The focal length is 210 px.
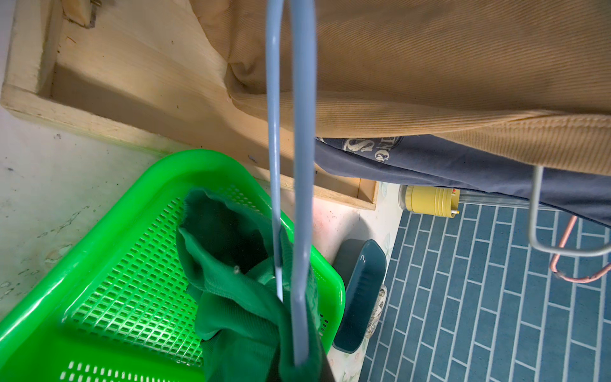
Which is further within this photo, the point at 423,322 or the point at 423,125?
the point at 423,322

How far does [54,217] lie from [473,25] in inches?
14.44

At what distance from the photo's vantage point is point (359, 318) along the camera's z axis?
0.561 meters

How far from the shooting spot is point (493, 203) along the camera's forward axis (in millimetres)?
694

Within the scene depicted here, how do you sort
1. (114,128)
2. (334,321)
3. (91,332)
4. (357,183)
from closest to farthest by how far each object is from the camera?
(114,128) → (91,332) → (334,321) → (357,183)

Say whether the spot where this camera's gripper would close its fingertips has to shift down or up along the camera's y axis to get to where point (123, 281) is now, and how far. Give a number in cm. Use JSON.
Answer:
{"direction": "down", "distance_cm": 3.1}

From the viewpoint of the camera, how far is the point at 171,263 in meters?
0.278

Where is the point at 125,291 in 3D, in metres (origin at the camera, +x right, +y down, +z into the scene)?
(-0.201, 0.094, 0.249)

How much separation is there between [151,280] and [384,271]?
0.533 m

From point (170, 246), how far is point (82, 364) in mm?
129

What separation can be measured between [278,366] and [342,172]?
0.329m

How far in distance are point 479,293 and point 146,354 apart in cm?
83.1

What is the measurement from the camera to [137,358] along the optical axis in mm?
260

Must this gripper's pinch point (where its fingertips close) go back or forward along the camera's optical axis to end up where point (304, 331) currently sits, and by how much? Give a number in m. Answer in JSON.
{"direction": "back", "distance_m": 0.018}

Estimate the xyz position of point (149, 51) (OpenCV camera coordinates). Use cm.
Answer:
(-16.7, -16.1, 24.0)

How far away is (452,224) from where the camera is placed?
746mm

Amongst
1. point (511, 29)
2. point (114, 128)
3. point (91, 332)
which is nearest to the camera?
point (511, 29)

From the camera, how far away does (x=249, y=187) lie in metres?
0.239

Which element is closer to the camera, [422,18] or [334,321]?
[422,18]

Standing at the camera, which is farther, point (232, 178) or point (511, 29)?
point (232, 178)

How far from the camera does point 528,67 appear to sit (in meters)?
0.115

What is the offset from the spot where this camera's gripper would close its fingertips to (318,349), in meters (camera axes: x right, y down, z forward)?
(0.007, -0.004, -0.022)

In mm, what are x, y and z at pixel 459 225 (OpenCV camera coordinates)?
(552, 67, 732)

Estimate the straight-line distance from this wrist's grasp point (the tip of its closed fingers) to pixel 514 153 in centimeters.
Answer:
15.0

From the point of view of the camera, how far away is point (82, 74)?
0.680 feet

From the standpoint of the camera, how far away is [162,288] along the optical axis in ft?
0.890

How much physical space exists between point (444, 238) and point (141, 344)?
0.854 metres
